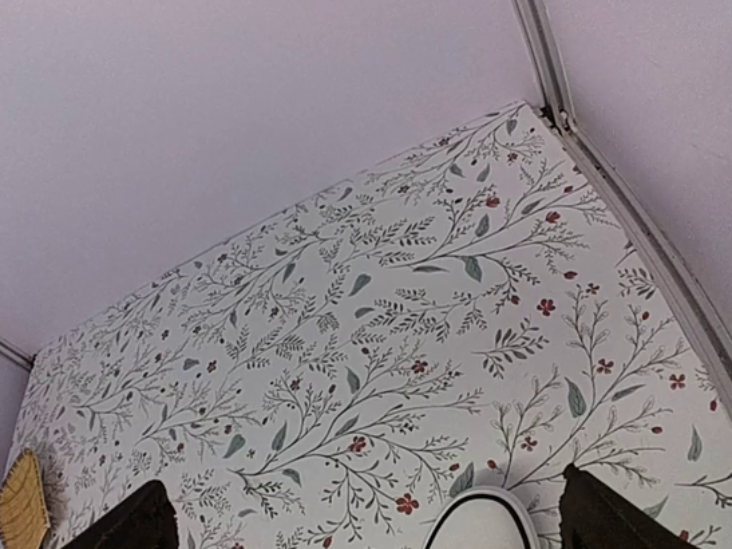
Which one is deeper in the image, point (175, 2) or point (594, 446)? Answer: point (175, 2)
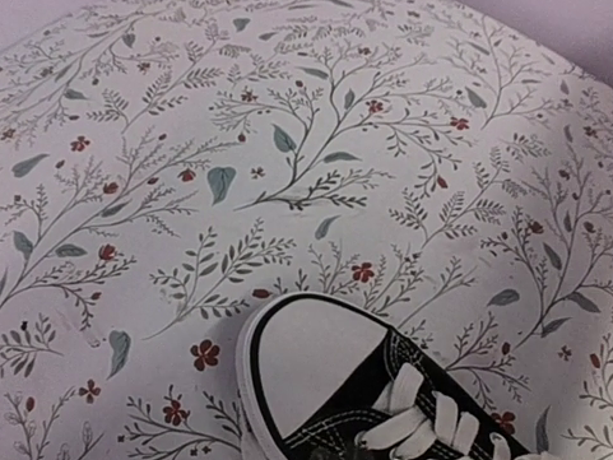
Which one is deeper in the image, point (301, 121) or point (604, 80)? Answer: point (604, 80)
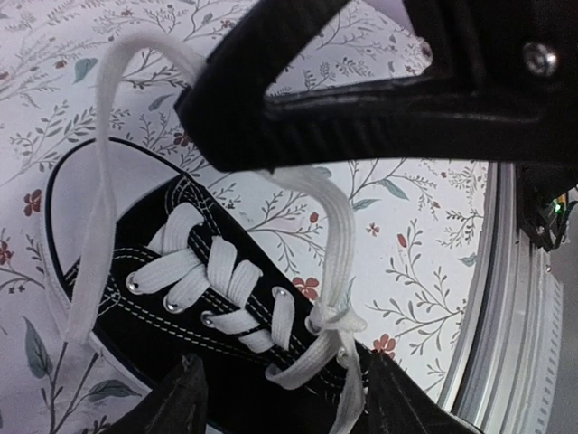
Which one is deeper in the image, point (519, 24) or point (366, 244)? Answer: point (366, 244)
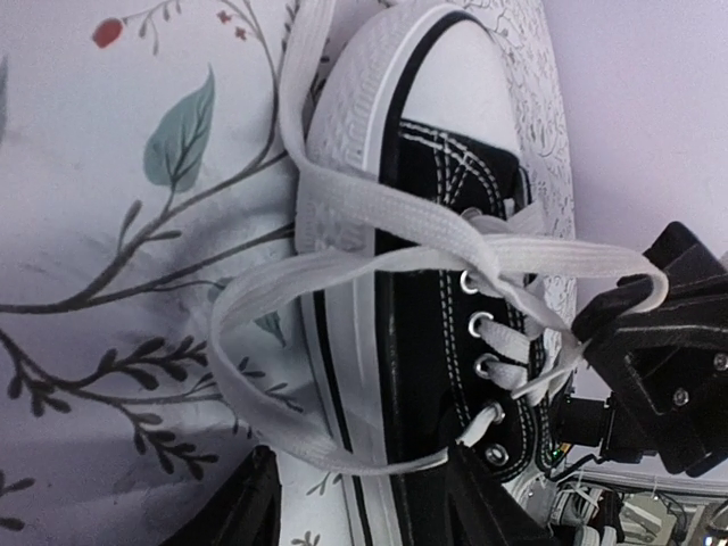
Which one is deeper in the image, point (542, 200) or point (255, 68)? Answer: point (542, 200)
